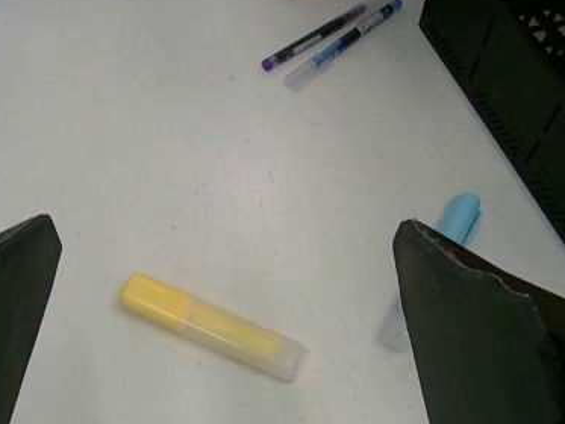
<question>From the camera's view, which of right or left makes the statement 'the blue highlighter seen at (x=455, y=220) lies to the ___ of the yellow highlighter seen at (x=212, y=326)' untrue?</question>
<answer>left</answer>
<question>If you read the image row by row starting at the top edge, which of the yellow highlighter seen at (x=212, y=326) or the blue highlighter seen at (x=455, y=220) comes up first?</question>
<answer>the blue highlighter</answer>
<question>Would moving the yellow highlighter seen at (x=212, y=326) rightward in the camera view bring it horizontally closer to the blue highlighter seen at (x=455, y=220)?</question>
<answer>yes</answer>
